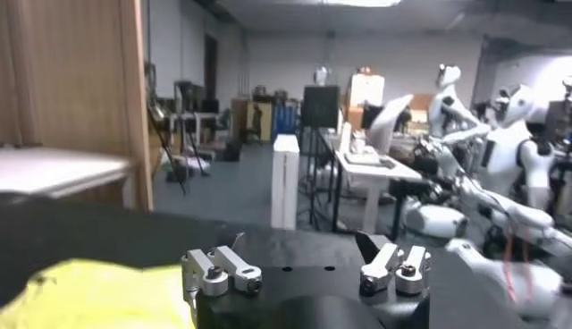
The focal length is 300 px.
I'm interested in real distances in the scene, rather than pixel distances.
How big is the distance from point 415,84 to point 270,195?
5251 mm

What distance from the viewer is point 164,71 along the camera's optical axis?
613.0 centimetres

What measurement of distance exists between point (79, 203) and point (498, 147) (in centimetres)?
195.9

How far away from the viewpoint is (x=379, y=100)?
7.14m

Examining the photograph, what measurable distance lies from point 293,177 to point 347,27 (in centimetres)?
681.8

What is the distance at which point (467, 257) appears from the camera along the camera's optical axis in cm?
174.4

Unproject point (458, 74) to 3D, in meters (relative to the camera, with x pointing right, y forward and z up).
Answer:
(1.522, 2.603, 0.843)

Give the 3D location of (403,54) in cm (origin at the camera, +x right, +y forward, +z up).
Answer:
(275.2, 693.2, 272.6)

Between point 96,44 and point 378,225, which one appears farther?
point 378,225

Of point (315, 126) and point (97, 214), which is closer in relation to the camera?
point (97, 214)

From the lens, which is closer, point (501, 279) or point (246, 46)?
point (501, 279)

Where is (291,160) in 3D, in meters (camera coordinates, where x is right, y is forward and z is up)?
(0.020, 1.304, 0.039)

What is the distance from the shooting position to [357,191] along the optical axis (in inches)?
146.47

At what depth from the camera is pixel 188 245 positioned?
587mm

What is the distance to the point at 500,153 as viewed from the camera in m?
1.63

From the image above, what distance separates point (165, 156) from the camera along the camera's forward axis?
4.42 metres

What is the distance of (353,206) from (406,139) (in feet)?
3.42

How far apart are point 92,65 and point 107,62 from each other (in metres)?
0.09

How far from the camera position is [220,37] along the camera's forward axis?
742.0 cm

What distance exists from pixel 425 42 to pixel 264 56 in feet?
12.65

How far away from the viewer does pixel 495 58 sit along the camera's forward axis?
20.864ft

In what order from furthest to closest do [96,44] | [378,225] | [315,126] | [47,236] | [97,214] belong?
[378,225]
[315,126]
[96,44]
[97,214]
[47,236]

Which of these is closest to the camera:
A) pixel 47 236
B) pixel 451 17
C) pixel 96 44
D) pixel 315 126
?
pixel 47 236
